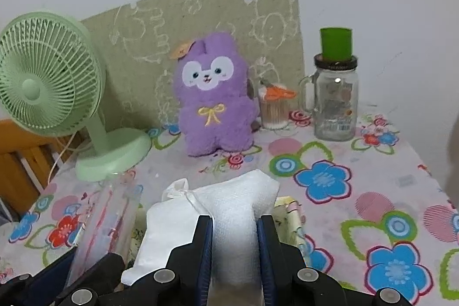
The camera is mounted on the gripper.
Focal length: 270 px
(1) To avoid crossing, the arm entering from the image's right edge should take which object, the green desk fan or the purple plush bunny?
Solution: The purple plush bunny.
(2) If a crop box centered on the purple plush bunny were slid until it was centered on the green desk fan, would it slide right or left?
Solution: Left.
